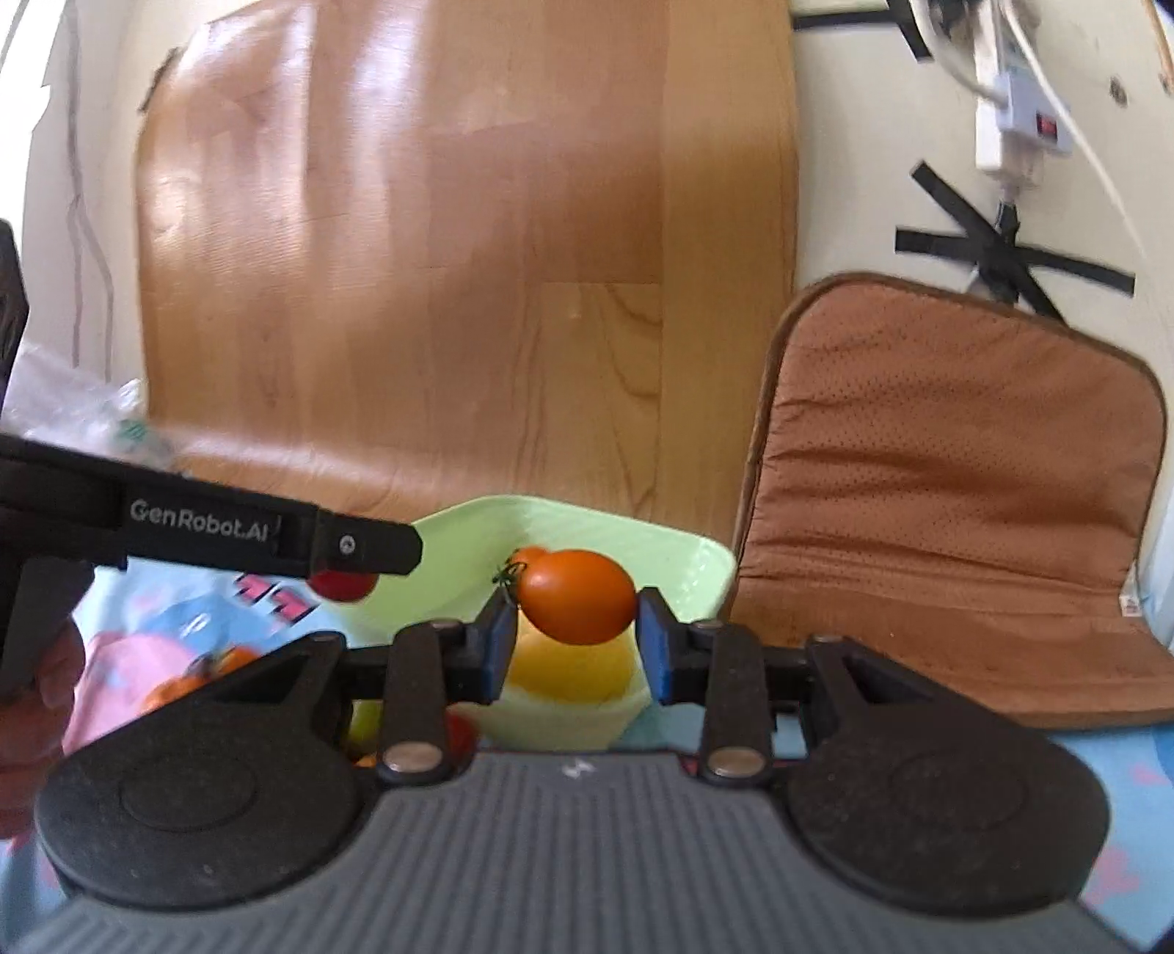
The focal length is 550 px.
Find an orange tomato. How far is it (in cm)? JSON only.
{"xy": [577, 594], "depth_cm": 13.3}
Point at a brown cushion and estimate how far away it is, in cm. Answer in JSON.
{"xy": [952, 475], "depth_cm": 32.4}
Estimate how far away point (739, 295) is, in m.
0.351
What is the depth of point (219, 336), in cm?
51.7
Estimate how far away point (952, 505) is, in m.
0.330
